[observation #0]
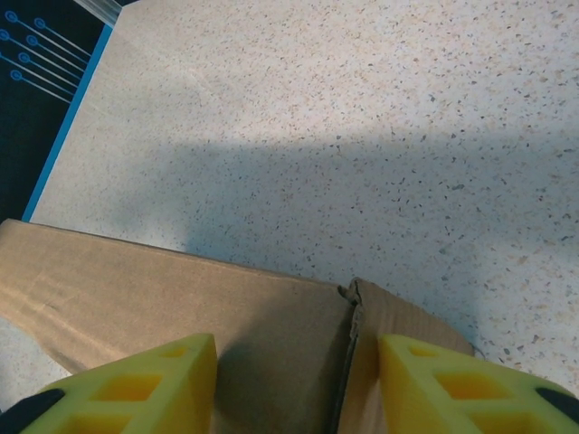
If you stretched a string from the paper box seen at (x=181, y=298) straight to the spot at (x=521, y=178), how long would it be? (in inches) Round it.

~8 inches

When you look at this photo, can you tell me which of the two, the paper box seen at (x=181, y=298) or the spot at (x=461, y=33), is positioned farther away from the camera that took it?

the spot at (x=461, y=33)

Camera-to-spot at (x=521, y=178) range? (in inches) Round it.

~8 inches

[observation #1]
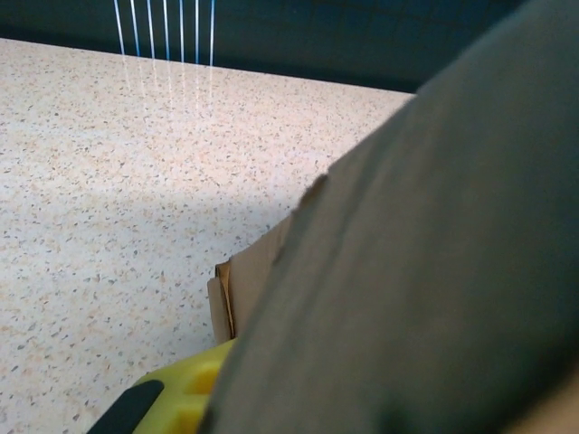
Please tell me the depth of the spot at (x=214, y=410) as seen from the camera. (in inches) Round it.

~2 inches

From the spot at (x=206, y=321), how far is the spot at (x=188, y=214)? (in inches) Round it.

~4 inches

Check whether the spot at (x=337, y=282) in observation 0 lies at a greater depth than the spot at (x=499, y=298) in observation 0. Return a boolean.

true

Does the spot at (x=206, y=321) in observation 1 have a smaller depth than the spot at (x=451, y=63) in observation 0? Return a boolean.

true

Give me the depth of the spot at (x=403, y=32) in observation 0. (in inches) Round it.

~12 inches

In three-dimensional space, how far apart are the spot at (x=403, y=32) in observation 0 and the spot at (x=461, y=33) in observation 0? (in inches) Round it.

~2 inches

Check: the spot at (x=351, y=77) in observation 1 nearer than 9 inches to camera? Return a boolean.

false

